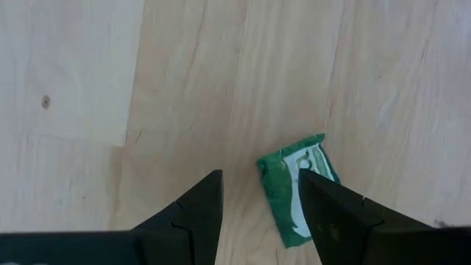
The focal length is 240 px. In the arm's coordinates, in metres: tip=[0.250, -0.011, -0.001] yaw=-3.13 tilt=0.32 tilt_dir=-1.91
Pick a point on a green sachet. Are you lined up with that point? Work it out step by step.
Green sachet: at (303, 155)
Spot straight below the gripper: (257, 174)
Gap right in the picture ≈ 0.020 m
Gap up in the picture ≈ 0.009 m
Picture right, in the arm's axes = (cos(yaw), sin(yaw)) = (cos(-3.13), sin(-3.13)) = (-1.000, -0.012)
Picture up, in the arm's axes = (-sin(yaw), cos(yaw)) = (0.012, -1.000)
Move = gap right × picture right + gap up × picture up = 0.020 × (-1.000, -0.012) + 0.009 × (0.012, -1.000) = (-0.020, -0.009) m
Goal = tip + move = (0.250, -0.011) + (-0.020, -0.009) = (0.230, -0.020) m
Length of the move = √((-0.020)² + (-0.009)²) = 0.022 m
Lined up (within 0.02 m)? 0.022 ≥ 0.02, so no
